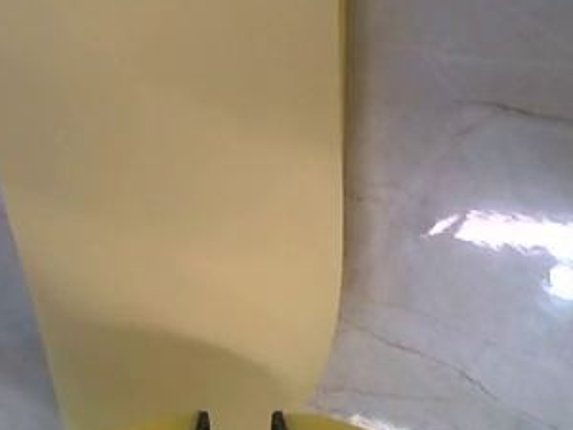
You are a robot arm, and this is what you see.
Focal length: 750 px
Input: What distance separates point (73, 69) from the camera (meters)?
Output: Roughly 0.156 m.
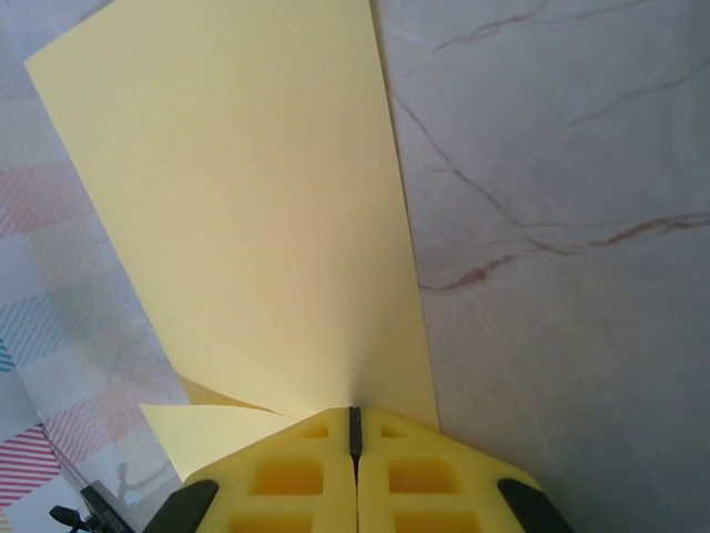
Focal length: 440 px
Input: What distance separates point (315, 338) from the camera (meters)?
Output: Roughly 0.093 m.
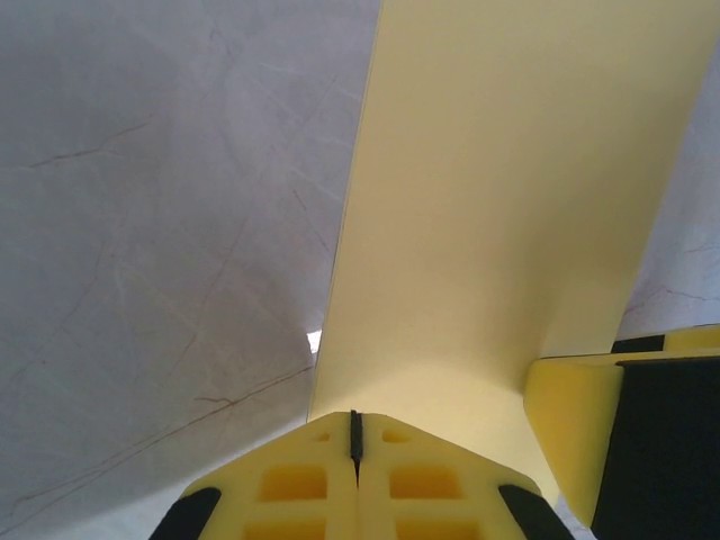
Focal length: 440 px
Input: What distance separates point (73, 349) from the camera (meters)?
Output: Roughly 0.072 m.
